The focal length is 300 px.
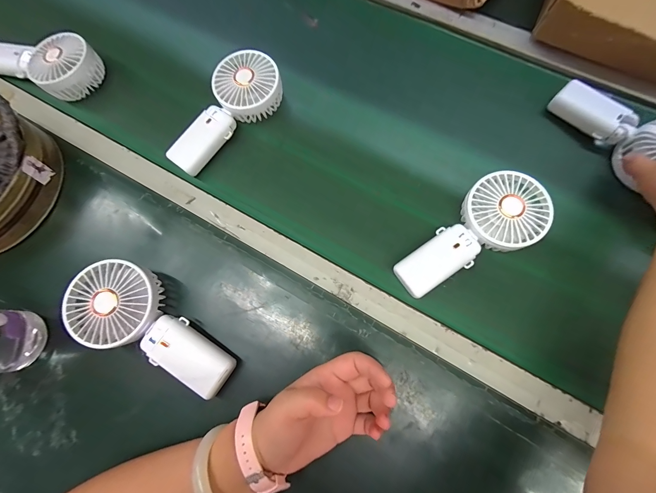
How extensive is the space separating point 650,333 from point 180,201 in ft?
1.578

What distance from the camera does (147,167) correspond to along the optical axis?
0.398 meters

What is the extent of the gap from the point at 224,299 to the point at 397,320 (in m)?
0.197

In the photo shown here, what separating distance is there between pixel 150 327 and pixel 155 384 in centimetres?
6.4

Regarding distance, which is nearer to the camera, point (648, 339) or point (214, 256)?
point (648, 339)

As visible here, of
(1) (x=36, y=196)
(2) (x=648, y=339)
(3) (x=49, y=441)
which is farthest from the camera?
(1) (x=36, y=196)

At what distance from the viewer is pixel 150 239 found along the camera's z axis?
14.44 inches

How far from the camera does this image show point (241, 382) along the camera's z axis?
330 millimetres

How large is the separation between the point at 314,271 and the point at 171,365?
173 mm

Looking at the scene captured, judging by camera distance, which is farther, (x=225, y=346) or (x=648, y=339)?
(x=225, y=346)

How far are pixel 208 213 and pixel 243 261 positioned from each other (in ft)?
0.265

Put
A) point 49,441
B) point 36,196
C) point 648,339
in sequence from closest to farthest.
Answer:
1. point 648,339
2. point 49,441
3. point 36,196

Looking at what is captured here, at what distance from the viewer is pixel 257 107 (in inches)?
15.42

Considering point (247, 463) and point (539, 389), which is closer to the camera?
point (247, 463)

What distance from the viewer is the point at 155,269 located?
0.359 m

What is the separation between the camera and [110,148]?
410 mm

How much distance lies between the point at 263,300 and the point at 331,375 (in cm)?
12.0

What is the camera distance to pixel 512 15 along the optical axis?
51.8 centimetres

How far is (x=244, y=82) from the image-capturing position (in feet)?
1.280

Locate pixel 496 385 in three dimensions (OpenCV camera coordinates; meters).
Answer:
(0.176, 0.145, 0.315)

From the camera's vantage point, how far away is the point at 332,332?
0.330 m

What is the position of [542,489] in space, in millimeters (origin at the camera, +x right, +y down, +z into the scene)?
(201, 227, 282)

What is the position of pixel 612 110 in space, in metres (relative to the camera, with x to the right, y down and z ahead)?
(0.349, -0.167, 0.370)
